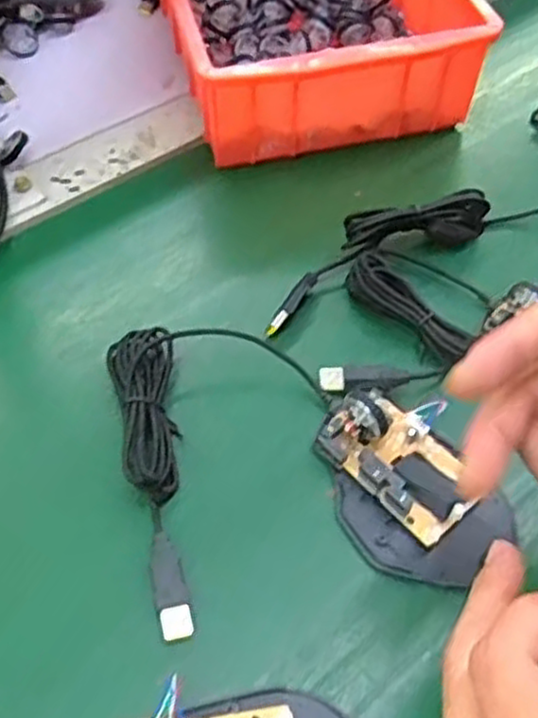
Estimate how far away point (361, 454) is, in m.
0.361
